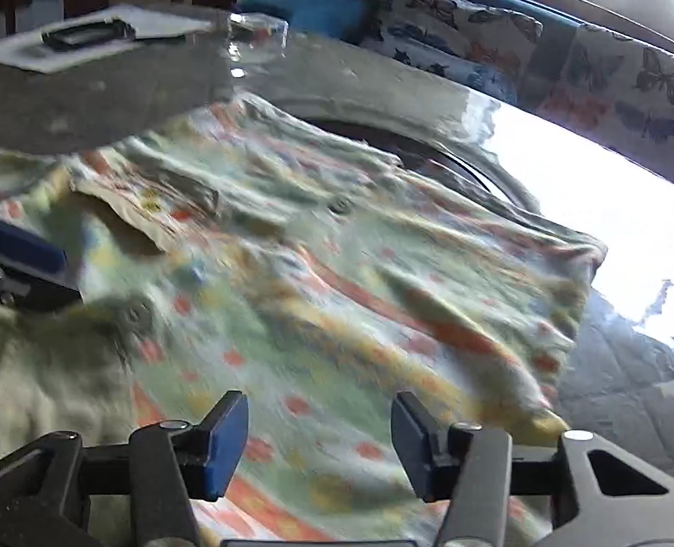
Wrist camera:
How far back from the lens is the point at (439, 139)? -> Approx. 45.2 cm.
What is the depth value of the point at (159, 277)? -> Approx. 24.1 cm.
Tell me: the point at (531, 125) or the point at (460, 302), which is nearer the camera? -> The point at (460, 302).
quick q: the point at (437, 308) under 60 cm from the cam? True or false? -> True.
Please compute the straight-line distance between the point at (460, 302) and the point at (159, 277). -> Approx. 15.7 cm.
Which object has the greater depth, the point at (221, 125) or the point at (262, 453)? -> The point at (221, 125).
